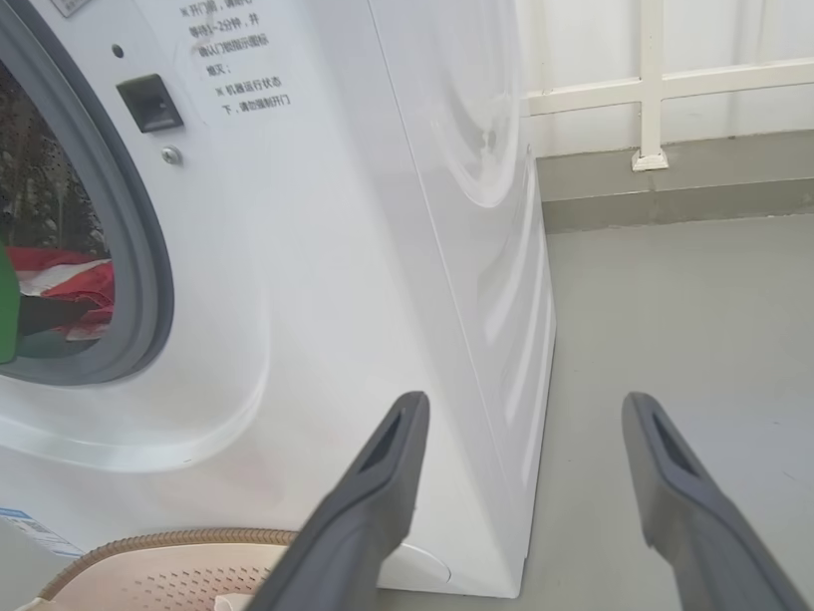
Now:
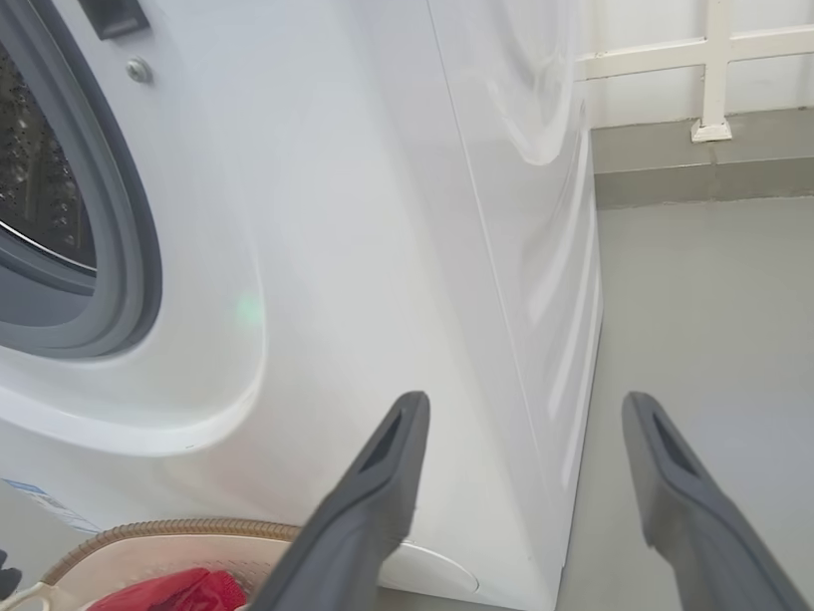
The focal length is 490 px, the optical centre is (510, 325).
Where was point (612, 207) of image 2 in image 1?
[561, 231]
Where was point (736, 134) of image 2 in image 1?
[672, 163]
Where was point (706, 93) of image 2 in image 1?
[643, 126]
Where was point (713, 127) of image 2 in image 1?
[651, 157]
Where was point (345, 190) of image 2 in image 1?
[339, 247]
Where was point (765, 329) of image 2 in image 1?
[700, 339]
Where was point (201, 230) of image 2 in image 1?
[213, 274]
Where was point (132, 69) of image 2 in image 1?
[166, 154]
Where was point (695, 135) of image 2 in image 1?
[636, 164]
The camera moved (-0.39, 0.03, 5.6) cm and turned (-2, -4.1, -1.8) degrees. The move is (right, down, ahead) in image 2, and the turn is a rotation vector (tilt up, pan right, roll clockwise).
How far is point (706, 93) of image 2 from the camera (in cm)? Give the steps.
Same point in image 1: (643, 126)
Lens distortion: small
Without the rotation = (643, 126) rotated by (2, 4.1, 1.8) degrees = (691, 106)
Disparity in x = 691 - 706 = -15 px
Pixels from centre = 691 - 510 = 181 px
Depth = (focal length * move right - pixels from centre * move ahead) / disparity = (490 * (-0.39) - 181 * 5.6) / (-15) = (-191.1 - 1013.6) / (-15) = -1204.7 / (-15) = 80.3 cm
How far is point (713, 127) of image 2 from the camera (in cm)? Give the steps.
Same point in image 1: (651, 157)
Lens distortion: small
Without the rotation = (651, 157) rotated by (2, 4.1, 1.8) degrees = (698, 139)
Disparity in x = 698 - 713 = -15 px
Pixels from centre = 698 - 510 = 188 px
Depth = (focal length * move right - pixels from centre * move ahead) / disparity = (490 * (-0.39) - 188 * 5.6) / (-15) = (-191.1 - 1052.8) / (-15) = -1243.9 / (-15) = 82.9 cm
